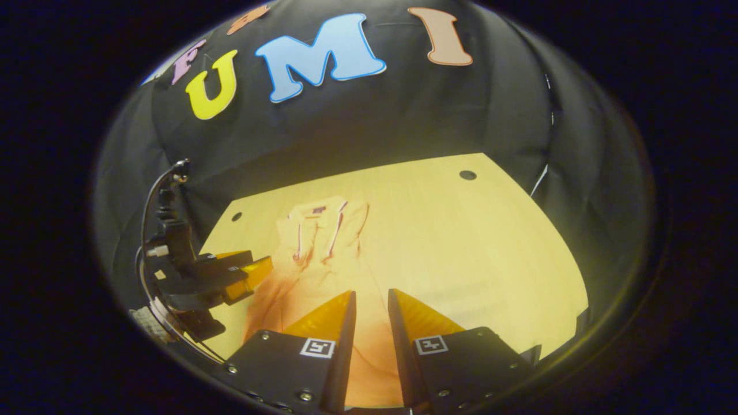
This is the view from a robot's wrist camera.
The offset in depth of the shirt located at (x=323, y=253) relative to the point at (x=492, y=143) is -18.5 centimeters.
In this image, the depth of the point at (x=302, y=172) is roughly 65.0 centimeters.
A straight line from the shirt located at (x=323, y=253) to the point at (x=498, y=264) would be 34.6 centimeters long.
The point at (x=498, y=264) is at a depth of 27.1 centimeters.
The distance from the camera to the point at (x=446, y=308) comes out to 23.9 centimeters.
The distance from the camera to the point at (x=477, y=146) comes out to 58.4 centimeters.
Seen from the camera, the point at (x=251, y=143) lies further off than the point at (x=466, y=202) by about 10.7 centimeters.
